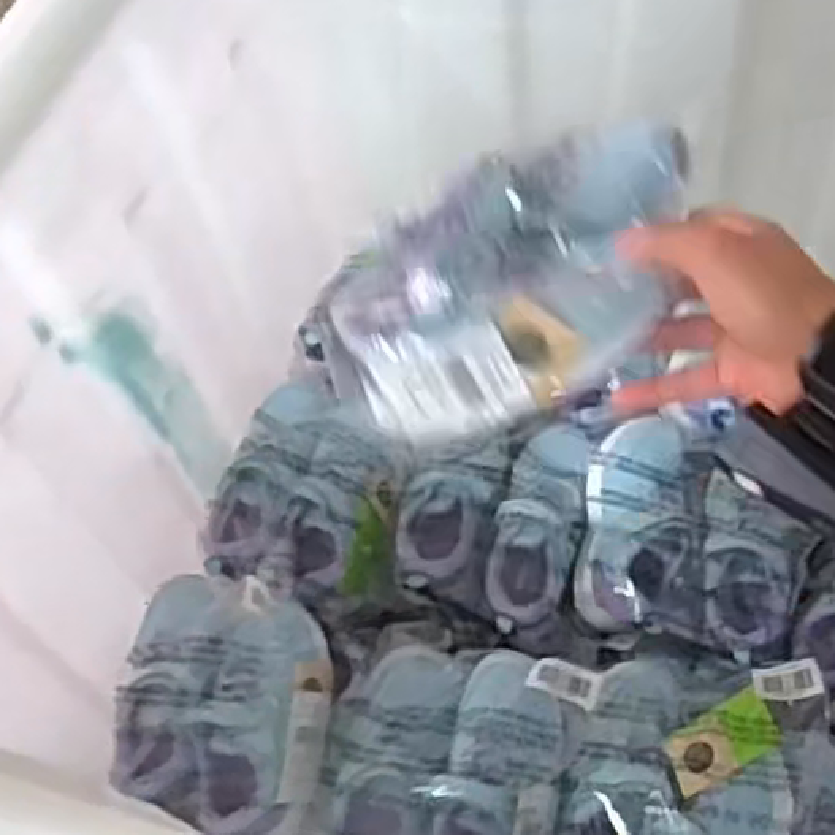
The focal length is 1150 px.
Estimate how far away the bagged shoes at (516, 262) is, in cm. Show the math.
Edges: (338, 398), (688, 145)
Real size: about 23.0 cm
Size in pixels = sqrt((688 - 338)^2 + (398 - 145)^2) = 432 px
Depth = focal length * real size / size in pixels = 1150 * 23.0 / 432 = 61.2 cm
